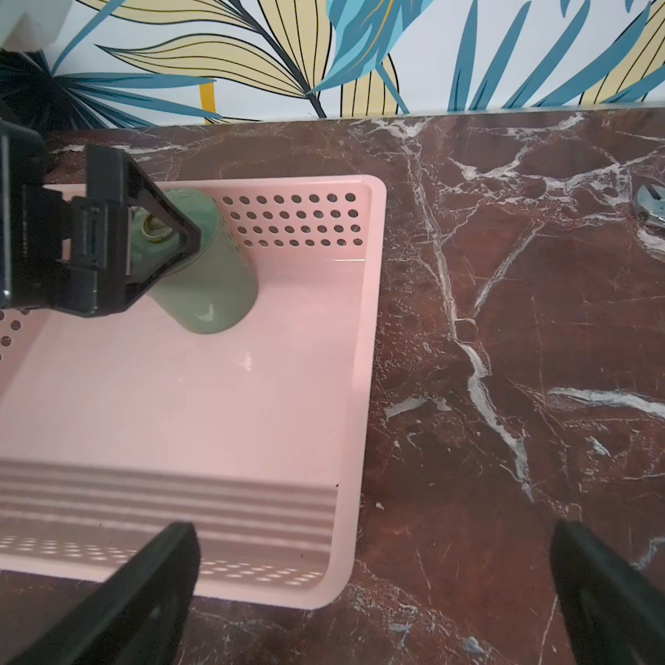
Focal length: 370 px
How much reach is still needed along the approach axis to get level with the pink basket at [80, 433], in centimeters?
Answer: 16.7 centimeters.
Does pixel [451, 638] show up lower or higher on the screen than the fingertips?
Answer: Lower.
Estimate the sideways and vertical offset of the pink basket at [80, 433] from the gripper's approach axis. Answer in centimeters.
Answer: Left 23.5 centimeters; down 11.5 centimeters.
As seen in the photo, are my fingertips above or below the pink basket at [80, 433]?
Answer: Below.
